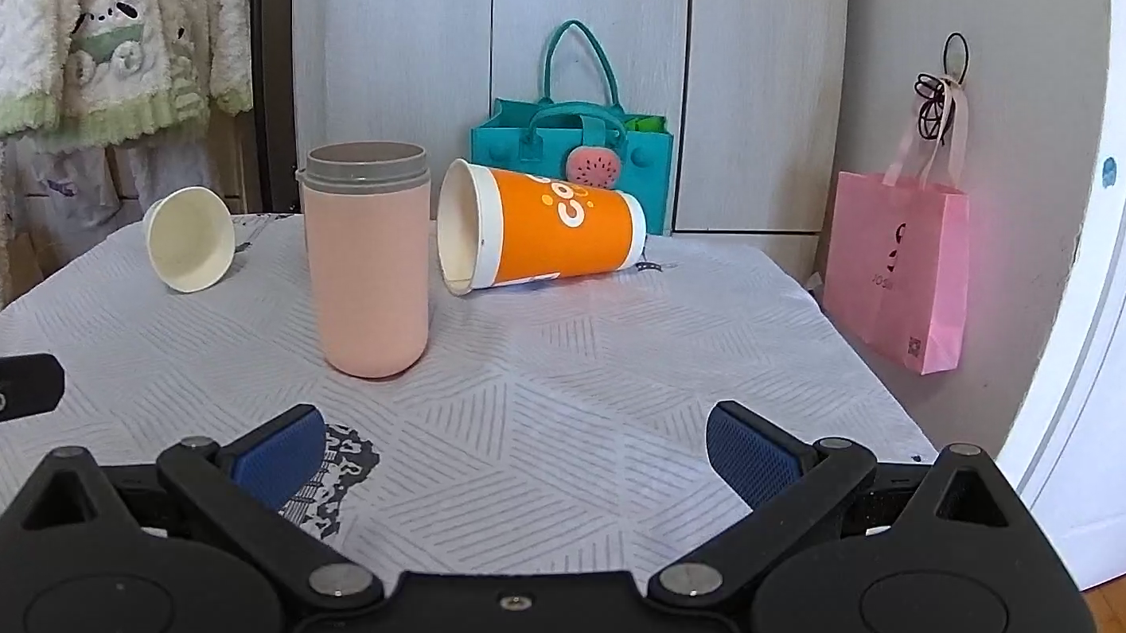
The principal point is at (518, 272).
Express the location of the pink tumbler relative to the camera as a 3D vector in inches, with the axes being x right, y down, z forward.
(-2.5, -1.3, 9.8)
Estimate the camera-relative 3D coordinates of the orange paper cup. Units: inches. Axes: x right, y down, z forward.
(-0.2, -1.1, 14.3)
